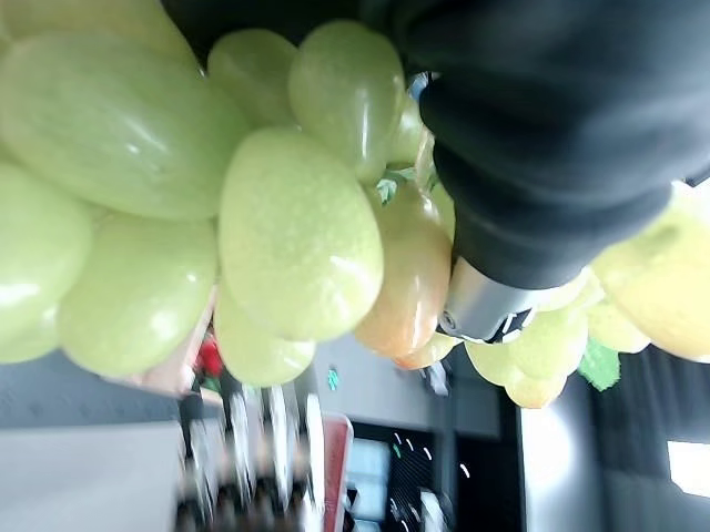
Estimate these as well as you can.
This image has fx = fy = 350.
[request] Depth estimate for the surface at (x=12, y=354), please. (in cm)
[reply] Its depth is about 7 cm.
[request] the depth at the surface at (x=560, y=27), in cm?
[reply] Around 4 cm.
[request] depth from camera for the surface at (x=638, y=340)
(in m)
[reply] Roughly 0.11 m from the viewpoint.
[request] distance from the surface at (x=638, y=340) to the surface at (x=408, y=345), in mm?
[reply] About 80 mm, straight-line.
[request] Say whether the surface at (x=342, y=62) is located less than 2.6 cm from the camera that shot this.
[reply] no
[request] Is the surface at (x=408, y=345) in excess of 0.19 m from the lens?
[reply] no
